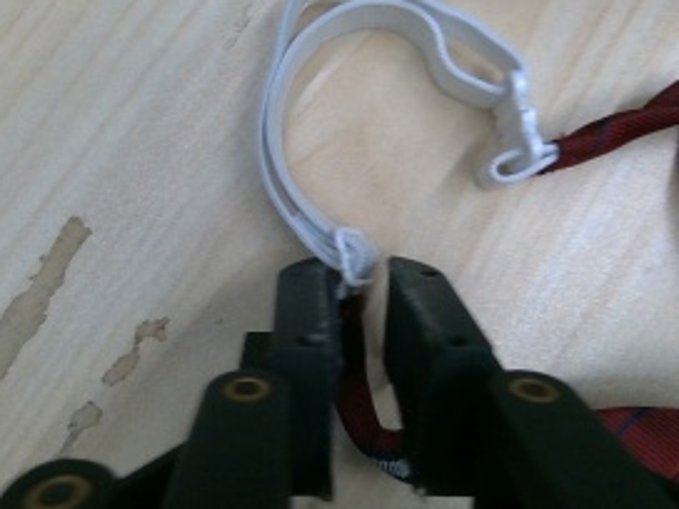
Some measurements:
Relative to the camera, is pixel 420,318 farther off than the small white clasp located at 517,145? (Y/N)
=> N
